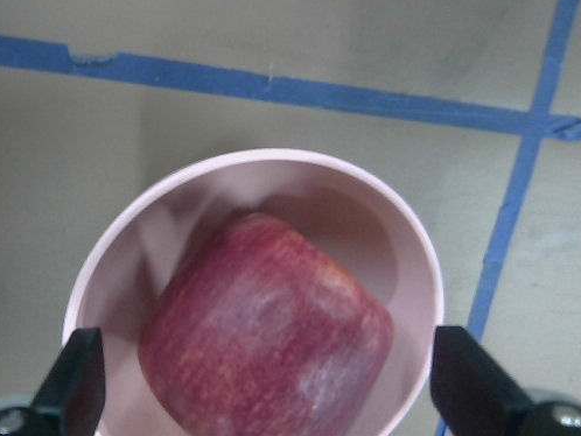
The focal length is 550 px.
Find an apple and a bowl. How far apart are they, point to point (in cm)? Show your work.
Apple: pixel (265, 344), depth ~ 16.1 cm
Bowl: pixel (331, 201), depth ~ 19.1 cm
Offset across the image ~ 5.0 cm
Depth offset = 19.1 - 16.1 = 3.0 cm
Total distance = sqrt(offset across the image**2 + depth offset**2) = sqrt(5.0**2 + 3.0**2) = 5.8 cm
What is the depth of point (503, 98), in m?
0.220
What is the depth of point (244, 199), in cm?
20.1
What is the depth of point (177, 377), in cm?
16.4
